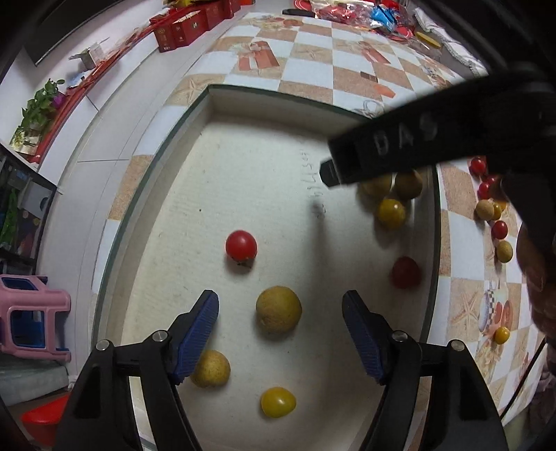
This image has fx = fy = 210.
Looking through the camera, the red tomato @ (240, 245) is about 5.0 inches away.
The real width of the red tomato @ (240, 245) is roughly 0.8 inches.
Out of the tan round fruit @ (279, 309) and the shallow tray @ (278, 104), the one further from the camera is the shallow tray.
